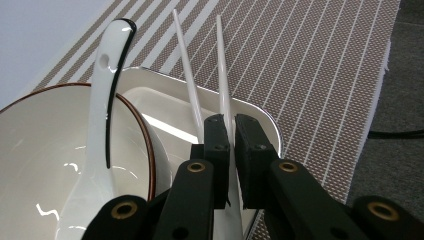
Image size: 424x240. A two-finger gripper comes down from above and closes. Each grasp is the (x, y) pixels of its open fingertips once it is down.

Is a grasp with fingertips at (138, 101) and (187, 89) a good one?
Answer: No

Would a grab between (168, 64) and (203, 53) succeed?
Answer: Yes

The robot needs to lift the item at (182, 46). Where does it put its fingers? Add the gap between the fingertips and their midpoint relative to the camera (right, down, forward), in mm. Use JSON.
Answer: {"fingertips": [[167, 62], [203, 48]], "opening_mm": 35, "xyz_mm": [-24, -58, 196]}

